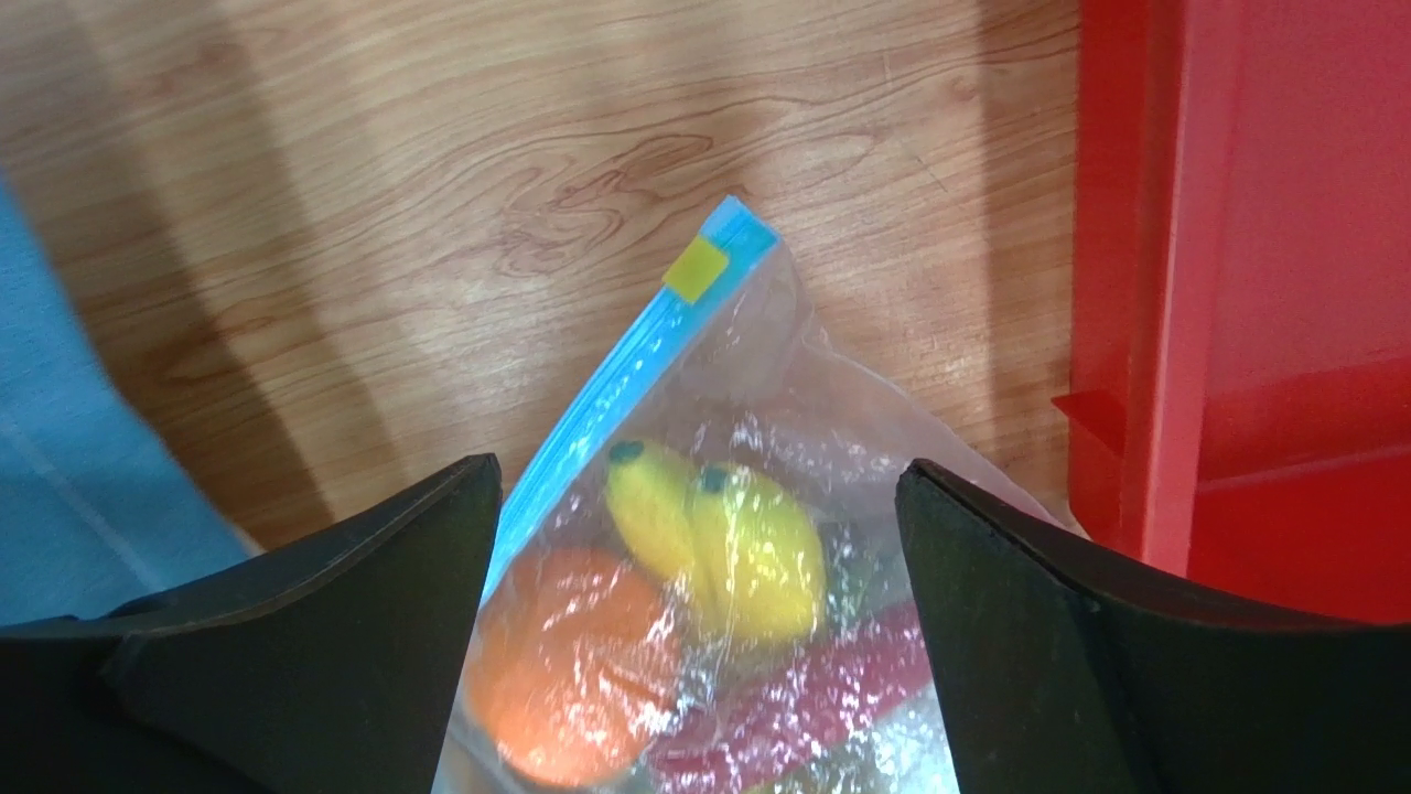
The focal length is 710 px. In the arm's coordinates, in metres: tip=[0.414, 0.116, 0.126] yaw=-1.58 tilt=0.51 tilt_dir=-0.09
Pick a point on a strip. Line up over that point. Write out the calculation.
Strip: pixel (638, 373)
Where the gripper would land: (683, 330)
Offset right in the picture: about -0.013 m
Offset up in the picture: about 0.011 m (as if seen from straight overhead; perspective puts the point's pixel below the landing spot)
Picture right, in the arm's axes = (cos(yaw), sin(yaw)) = (cos(-1.58), sin(-1.58)) = (-0.009, -1.000)
Picture up, in the arm's axes = (-sin(yaw), cos(yaw)) = (1.000, -0.009)
Move = offset right * picture right + offset up * picture up = -0.013 * (-0.009, -1.000) + 0.011 * (1.000, -0.009) = (0.011, 0.013) m
Goal = tip + move = (0.414, 0.116) + (0.011, 0.013) = (0.425, 0.129) m
Distance to move = sqrt(0.011^2 + 0.013^2) = 0.017 m
Lined up to begin with (within 0.02 m)? 0.017 < 0.02, so yes
